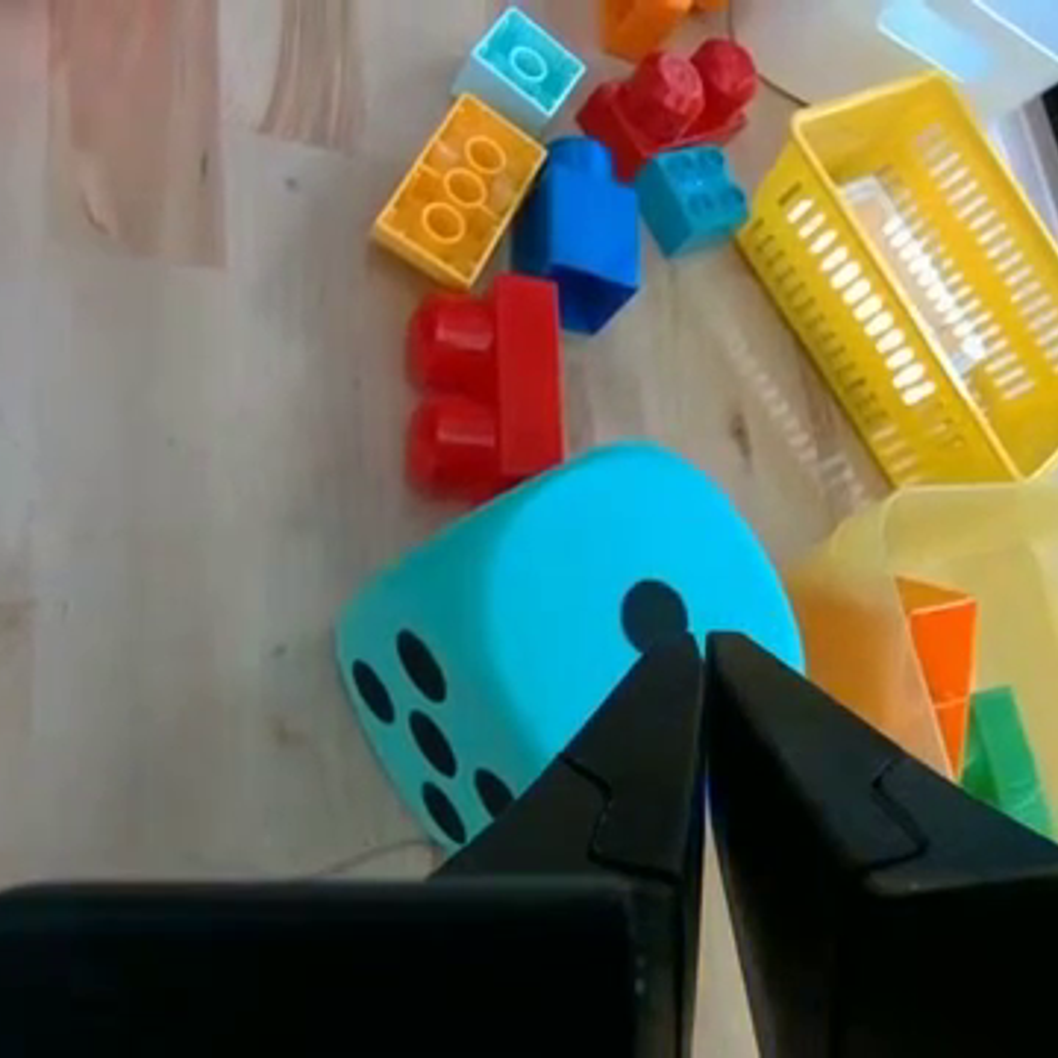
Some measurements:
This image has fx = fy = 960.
A time-of-flight sensor at the camera times light round trips. Which gives the longer round trip: the blue brick at x=580, y=218 or the teal die at x=612, y=559?
=> The blue brick
Assuming they are the same real size, which would fill less of this camera's frame, the blue brick at x=580, y=218 or the teal die at x=612, y=559?
=> The blue brick
